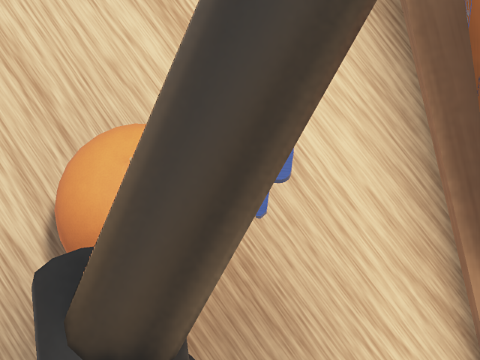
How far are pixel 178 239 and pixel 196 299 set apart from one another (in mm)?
49

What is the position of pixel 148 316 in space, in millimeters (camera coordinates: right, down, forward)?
(-31, 47, 630)

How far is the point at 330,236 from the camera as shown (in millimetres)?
839

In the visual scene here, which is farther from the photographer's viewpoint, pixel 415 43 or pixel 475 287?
pixel 415 43

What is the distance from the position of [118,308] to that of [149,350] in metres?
0.028

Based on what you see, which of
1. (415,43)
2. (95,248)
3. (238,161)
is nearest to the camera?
(238,161)

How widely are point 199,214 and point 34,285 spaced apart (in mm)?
158

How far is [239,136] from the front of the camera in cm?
53.1

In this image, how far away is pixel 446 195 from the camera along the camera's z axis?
84.0 cm

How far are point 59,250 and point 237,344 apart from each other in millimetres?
95

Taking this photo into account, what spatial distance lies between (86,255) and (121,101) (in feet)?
0.644

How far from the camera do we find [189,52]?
52.4 cm

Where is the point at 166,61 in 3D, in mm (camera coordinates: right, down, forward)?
(-36, -58, 888)

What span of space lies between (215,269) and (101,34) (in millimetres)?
311

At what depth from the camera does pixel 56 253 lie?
0.840 metres

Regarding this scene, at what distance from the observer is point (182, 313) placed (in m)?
0.634

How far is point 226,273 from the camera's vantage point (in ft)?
2.729

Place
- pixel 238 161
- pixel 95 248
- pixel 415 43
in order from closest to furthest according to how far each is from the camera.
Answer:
pixel 238 161, pixel 95 248, pixel 415 43

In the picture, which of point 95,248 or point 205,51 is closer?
point 205,51

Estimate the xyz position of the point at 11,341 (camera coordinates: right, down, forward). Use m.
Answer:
(-0.102, 0.072, 0.820)

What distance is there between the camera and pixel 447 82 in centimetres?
85.6

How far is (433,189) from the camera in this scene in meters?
0.848
